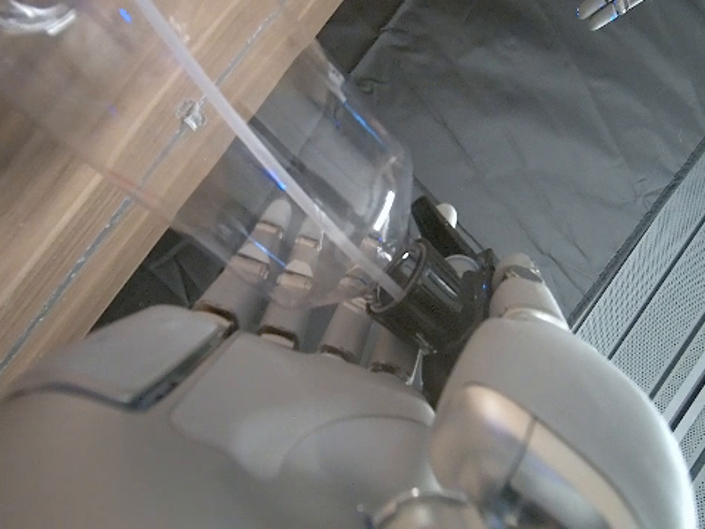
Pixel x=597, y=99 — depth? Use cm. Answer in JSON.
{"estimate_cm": 69.0}
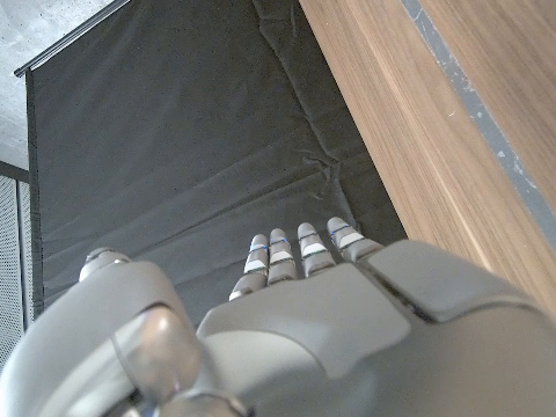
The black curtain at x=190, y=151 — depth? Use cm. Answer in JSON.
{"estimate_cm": 60.6}
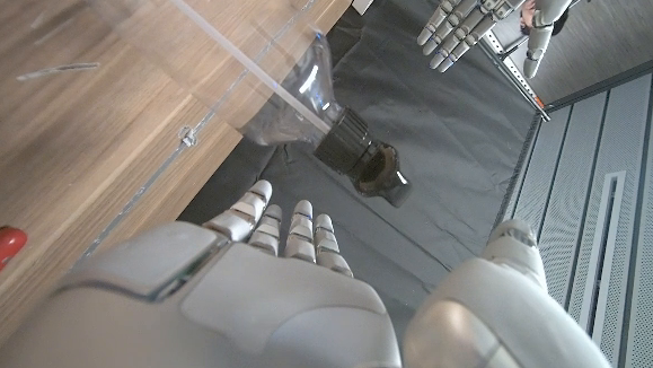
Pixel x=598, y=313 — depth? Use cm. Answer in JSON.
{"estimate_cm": 105.0}
